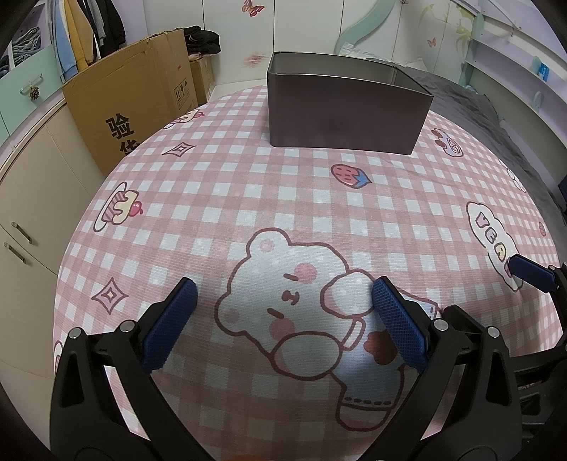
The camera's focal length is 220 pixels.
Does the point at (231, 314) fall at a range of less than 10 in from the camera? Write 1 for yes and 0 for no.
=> 1
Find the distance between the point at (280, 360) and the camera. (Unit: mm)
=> Approx. 88 mm
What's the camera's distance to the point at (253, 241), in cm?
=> Approx. 12.9 cm
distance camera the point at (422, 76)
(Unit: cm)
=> Approx. 86.5 cm
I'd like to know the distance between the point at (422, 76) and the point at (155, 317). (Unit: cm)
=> Approx. 143.1 cm
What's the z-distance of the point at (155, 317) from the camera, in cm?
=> Approx. 7.0 cm
